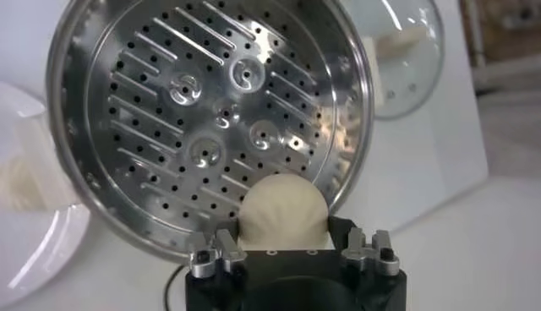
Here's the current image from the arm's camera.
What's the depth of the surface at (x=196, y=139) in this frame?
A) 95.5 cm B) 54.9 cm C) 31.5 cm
C

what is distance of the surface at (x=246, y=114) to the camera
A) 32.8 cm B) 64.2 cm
A

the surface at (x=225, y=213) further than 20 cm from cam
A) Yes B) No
A

